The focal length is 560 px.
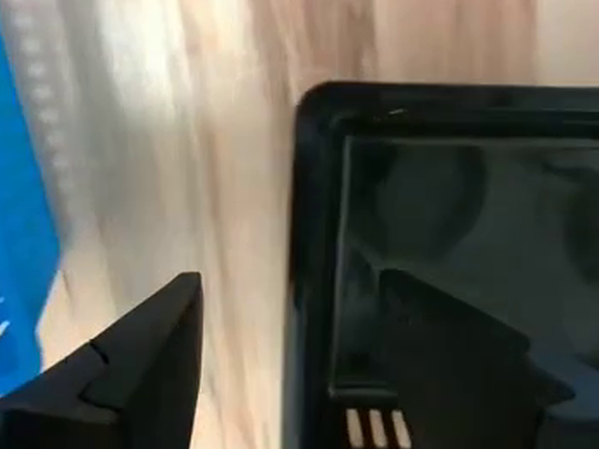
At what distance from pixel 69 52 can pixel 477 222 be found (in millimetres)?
129

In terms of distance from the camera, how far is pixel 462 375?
78 mm

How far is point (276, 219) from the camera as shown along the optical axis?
17.1cm

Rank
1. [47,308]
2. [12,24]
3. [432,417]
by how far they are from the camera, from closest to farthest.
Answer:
[432,417], [12,24], [47,308]

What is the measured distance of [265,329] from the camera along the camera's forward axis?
180 millimetres

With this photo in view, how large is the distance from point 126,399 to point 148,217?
114mm

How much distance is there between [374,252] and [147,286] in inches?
2.81

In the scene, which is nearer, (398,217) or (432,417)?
(432,417)

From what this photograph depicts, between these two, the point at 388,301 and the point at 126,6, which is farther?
the point at 126,6

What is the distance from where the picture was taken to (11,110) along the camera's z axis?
144 millimetres

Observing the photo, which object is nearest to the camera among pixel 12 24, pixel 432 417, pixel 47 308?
pixel 432 417

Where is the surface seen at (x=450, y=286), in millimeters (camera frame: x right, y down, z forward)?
(45, 18, 175)

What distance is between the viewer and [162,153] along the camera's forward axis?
0.163 meters

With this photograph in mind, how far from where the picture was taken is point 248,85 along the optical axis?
16.0 cm

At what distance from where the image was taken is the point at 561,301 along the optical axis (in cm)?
17.8

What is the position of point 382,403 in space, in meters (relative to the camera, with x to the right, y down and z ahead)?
(0.025, 0.054, 0.175)

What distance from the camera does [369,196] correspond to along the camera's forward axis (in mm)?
165

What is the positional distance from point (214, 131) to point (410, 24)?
63 mm

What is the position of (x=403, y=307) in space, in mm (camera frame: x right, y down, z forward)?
(17, 14, 95)

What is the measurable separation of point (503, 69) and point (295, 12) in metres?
0.061

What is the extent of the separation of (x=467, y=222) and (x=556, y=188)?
0.087 feet

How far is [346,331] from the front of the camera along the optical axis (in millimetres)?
176
